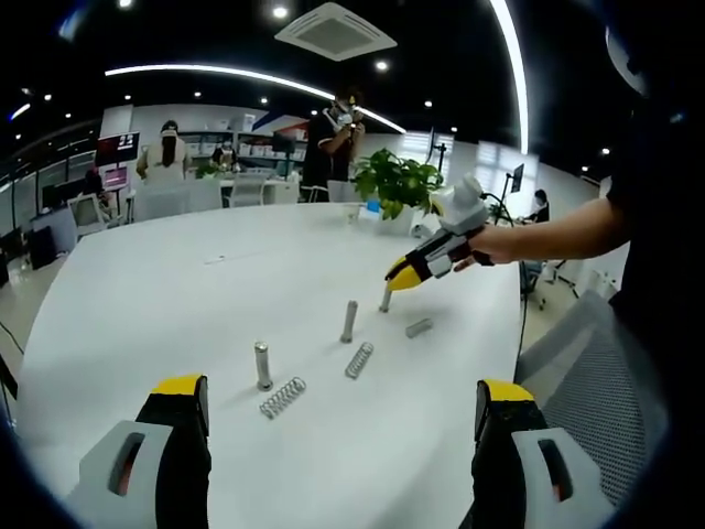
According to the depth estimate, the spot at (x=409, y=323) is 352 mm from the camera.
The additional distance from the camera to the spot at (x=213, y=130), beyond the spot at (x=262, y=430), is 3421 mm.
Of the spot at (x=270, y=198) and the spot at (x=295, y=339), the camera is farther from the spot at (x=270, y=198).
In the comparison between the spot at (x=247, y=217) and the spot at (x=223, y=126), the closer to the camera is the spot at (x=247, y=217).
